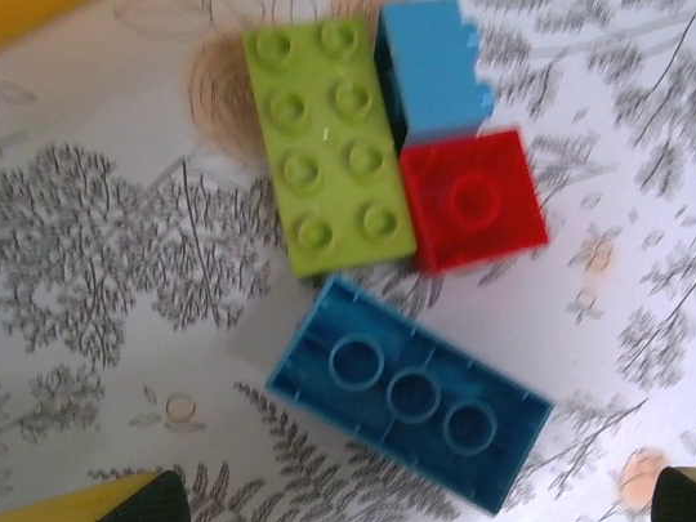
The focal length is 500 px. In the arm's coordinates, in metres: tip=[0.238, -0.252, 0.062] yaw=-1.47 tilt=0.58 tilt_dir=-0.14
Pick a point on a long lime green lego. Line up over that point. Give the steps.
Long lime green lego: at (325, 129)
Going straight down, the gripper lands at: (401, 467)
Error right in the image ≈ -0.018 m
Error up in the image ≈ 0.082 m
Image right, in the arm's axes = (cos(yaw), sin(yaw)) = (cos(-1.47), sin(-1.47)) = (0.101, -0.995)
Image up, in the arm's axes = (-sin(yaw), cos(yaw)) = (0.995, 0.101)
Move = error right × image right + error up × image up = -0.018 × (0.101, -0.995) + 0.082 × (0.995, 0.101) = (0.080, 0.026) m
New position = tip + move = (0.238, -0.252) + (0.080, 0.026) = (0.318, -0.226) m
Length of the move = √(0.080² + 0.026²) = 0.084 m
Lined up before moving (within 0.02 m)? 0.084 ≥ 0.02, so no
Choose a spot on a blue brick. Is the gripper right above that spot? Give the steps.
Blue brick: at (360, 366)
Going straight down, the gripper lands at: (401, 467)
Error right in the image ≈ -0.010 m
Error up in the image ≈ 0.024 m
Image right, in the arm's axes = (cos(yaw), sin(yaw)) = (cos(-1.47), sin(-1.47)) = (0.101, -0.995)
Image up, in the arm's axes = (-sin(yaw), cos(yaw)) = (0.995, 0.101)
Move = error right × image right + error up × image up = -0.010 × (0.101, -0.995) + 0.024 × (0.995, 0.101) = (0.023, 0.012) m
New position = tip + move = (0.238, -0.252) + (0.023, 0.012) = (0.261, -0.240) m
Length of the move = √(0.023² + 0.012²) = 0.026 m
Lined up (within 0.02 m)? 0.026 ≥ 0.02, so no
